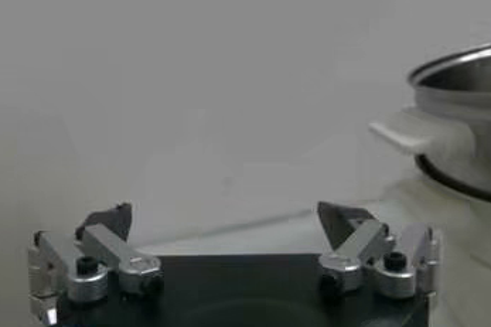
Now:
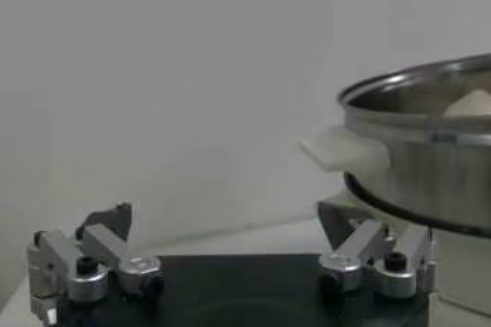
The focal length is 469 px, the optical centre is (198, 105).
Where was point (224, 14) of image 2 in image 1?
[275, 0]
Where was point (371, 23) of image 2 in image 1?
[428, 2]
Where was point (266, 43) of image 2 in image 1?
[319, 27]
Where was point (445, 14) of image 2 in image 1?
out of view
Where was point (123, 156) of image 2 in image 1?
[177, 145]
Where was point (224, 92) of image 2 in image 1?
[276, 79]
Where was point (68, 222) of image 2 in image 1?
hidden
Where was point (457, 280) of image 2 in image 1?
out of view
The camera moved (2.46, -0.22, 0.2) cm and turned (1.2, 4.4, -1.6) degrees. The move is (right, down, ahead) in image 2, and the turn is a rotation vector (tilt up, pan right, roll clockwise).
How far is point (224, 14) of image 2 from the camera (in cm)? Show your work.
Same point in image 1: (275, 0)
Lens distortion: small
Without the rotation = (275, 0) rotated by (-1.2, -4.4, 1.6) degrees = (241, 13)
Shift in x = 241 - 224 = 17 px
Pixels from centre = 241 - 198 = 43 px
Depth = (focal length * move right - pixels from centre * move ahead) / shift = (469 * 2.46 - 43 * 0.2) / 17 = (1153.74 - 8.6) / 17 = 1145.14 / 17 = 67.4 cm
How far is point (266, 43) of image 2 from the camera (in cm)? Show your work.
Same point in image 1: (319, 27)
Lens distortion: small
Without the rotation = (319, 27) rotated by (-1.2, -4.4, 1.6) degrees = (283, 41)
Shift in x = 283 - 266 = 17 px
Pixels from centre = 283 - 198 = 85 px
Depth = (focal length * move right - pixels from centre * move ahead) / shift = (469 * 2.46 - 85 * 0.2) / 17 = (1153.74 - 17) / 17 = 1136.74 / 17 = 66.9 cm
